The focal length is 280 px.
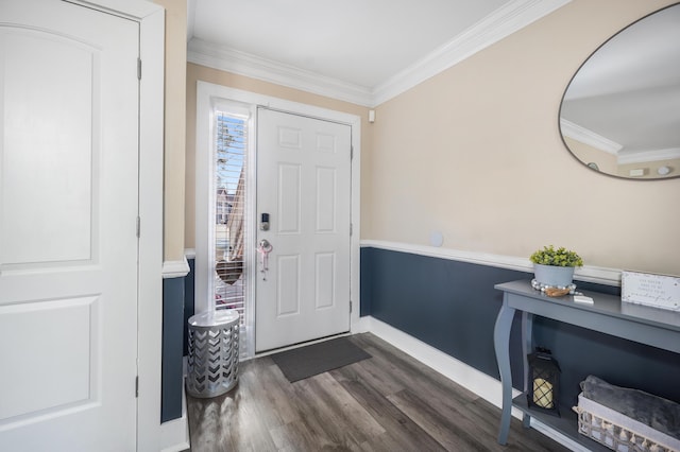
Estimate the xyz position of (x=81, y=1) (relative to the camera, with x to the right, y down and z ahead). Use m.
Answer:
(-1.19, -1.04, 1.30)

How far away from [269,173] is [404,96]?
1.46m

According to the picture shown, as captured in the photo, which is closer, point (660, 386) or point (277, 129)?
point (660, 386)

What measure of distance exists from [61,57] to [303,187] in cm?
172

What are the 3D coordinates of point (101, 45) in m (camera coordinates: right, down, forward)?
(-1.14, -0.86, 1.34)

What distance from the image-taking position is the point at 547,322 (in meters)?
1.62

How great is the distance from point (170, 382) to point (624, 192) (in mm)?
2479

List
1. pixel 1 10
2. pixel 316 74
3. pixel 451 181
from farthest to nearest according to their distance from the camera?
pixel 316 74, pixel 451 181, pixel 1 10

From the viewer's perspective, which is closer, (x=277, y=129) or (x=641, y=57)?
(x=641, y=57)

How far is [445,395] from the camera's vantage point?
196 cm

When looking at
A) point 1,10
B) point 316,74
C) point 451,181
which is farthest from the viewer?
point 316,74

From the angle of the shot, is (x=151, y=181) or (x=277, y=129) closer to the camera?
(x=151, y=181)

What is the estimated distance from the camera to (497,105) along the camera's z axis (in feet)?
6.27

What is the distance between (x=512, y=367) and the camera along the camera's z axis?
5.95ft

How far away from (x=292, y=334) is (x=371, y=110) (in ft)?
7.98

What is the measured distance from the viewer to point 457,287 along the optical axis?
215cm

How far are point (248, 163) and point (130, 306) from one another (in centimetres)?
144

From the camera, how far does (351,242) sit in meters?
2.96

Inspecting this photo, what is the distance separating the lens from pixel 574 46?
5.03 feet

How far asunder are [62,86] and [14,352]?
47.1 inches

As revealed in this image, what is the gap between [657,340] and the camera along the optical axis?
1038 mm

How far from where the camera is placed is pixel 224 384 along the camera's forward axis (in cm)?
196

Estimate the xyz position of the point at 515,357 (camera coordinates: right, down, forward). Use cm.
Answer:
(112, 83, 179)
